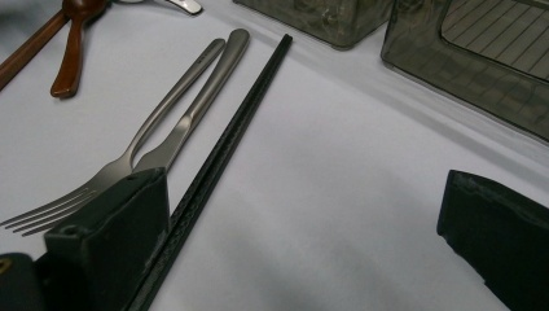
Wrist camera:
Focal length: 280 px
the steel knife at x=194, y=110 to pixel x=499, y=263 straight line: 17.2 centimetres.
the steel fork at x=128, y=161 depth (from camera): 17.1 centimetres.
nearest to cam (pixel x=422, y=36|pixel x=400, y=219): Pixel x=400, y=219.
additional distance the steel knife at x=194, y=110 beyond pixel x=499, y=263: 11.9 centimetres.
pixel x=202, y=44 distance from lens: 24.2 centimetres.
